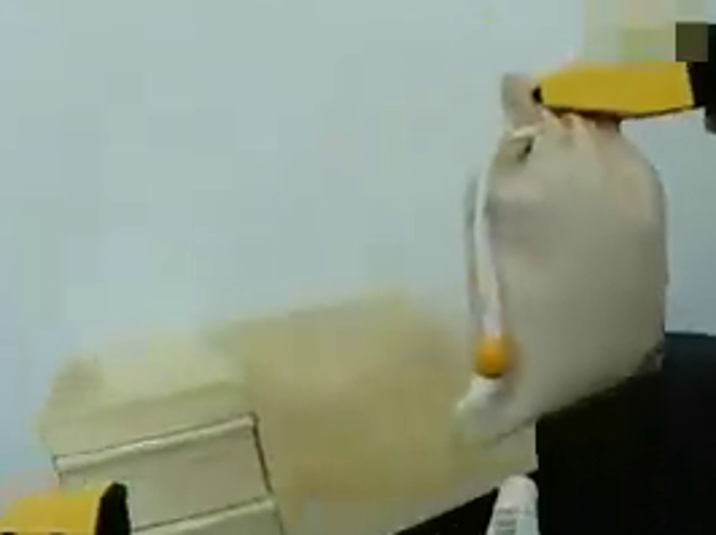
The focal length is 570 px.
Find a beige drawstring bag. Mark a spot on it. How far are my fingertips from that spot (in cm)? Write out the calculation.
Where the fingertips would meet: pixel (404, 457), depth ≈ 12.4 cm
Beige drawstring bag: pixel (563, 211), depth ≈ 16.3 cm
Forward = object depth - fingertip depth = 16.3 - 12.4 = 3.9 cm
Right of the fingertips ≈ 4.6 cm
Down from the fingertips ≈ -5.8 cm
Straight-line distance = sqrt(forward^2 + right^2 + down^2) = sqrt(3.9^2 + 4.6^2 + (-5.8)^2) = 8.4 cm
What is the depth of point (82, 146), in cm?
45.8
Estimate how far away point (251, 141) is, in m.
0.542
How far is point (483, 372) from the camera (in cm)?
16.4
